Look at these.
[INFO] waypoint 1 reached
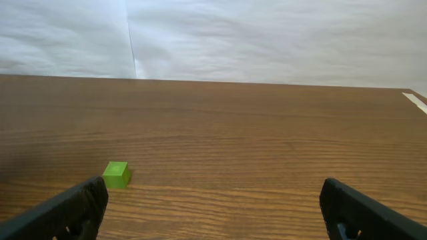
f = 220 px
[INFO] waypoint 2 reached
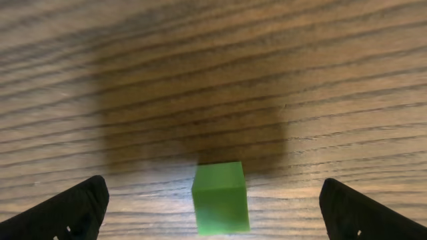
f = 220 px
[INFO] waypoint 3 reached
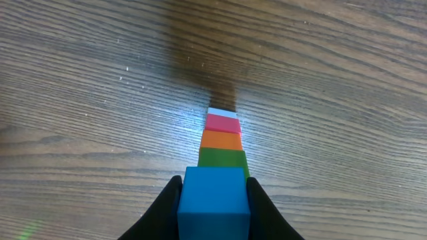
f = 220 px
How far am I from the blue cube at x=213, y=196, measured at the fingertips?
That's about 0.8 inches.
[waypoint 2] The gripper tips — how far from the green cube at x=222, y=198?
Around 0.4 inches, I'd say.
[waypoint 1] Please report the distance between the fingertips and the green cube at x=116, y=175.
Around 9.4 inches, I'd say.
